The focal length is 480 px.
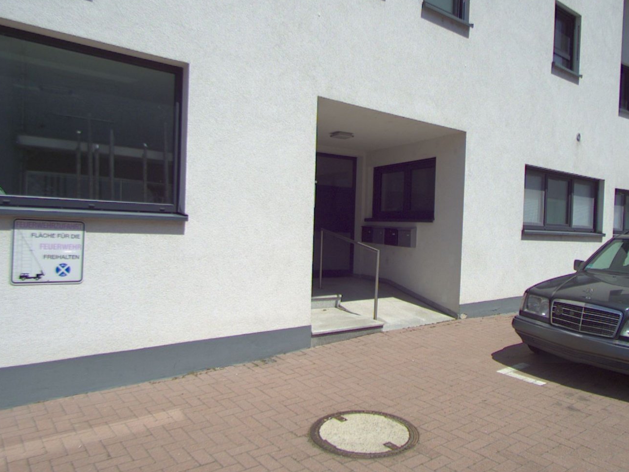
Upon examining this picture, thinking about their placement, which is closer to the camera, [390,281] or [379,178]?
[390,281]

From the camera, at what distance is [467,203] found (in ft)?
22.8

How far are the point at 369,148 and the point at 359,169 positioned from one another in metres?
0.51

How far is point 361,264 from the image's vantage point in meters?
9.34

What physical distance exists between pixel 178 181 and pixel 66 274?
1.26 metres

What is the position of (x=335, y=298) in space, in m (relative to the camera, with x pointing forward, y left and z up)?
(7.01, -0.31, -0.88)

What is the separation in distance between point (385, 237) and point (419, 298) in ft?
4.35

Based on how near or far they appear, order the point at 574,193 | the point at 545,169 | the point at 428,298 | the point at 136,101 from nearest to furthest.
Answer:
1. the point at 136,101
2. the point at 428,298
3. the point at 545,169
4. the point at 574,193

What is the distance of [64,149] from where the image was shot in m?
8.59

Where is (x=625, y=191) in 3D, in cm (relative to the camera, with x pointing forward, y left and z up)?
(1118, -761, 105)

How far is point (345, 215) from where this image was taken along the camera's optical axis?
30.7 feet

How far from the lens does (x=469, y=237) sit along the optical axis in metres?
7.01

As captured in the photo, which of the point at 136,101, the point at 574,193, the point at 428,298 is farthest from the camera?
the point at 574,193

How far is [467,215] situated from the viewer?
274 inches

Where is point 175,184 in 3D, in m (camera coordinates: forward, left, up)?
(4.77, 1.31, 0.47)

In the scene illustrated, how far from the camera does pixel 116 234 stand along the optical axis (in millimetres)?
4335

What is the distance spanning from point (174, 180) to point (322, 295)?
2.95m

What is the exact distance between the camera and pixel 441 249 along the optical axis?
24.1 ft

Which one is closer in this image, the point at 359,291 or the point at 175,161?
the point at 175,161

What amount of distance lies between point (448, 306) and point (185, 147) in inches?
176

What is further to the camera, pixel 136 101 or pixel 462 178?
pixel 462 178

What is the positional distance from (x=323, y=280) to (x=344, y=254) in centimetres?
145

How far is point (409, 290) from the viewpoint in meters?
8.02
